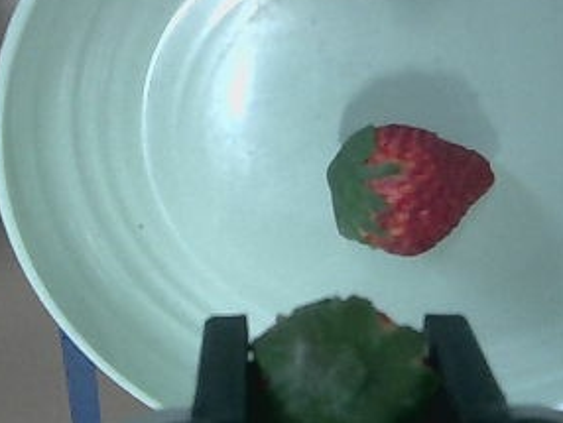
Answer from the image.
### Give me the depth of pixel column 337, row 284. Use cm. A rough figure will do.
Approx. 26 centimetres

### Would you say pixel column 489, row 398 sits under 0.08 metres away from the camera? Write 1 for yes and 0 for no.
0

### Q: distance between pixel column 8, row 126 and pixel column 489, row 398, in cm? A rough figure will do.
Approx. 13 centimetres

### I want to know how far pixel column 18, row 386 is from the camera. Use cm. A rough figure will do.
Approx. 31 centimetres

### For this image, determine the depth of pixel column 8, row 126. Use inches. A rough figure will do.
Approx. 8 inches

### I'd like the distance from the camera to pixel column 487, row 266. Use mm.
Approx. 248 millimetres

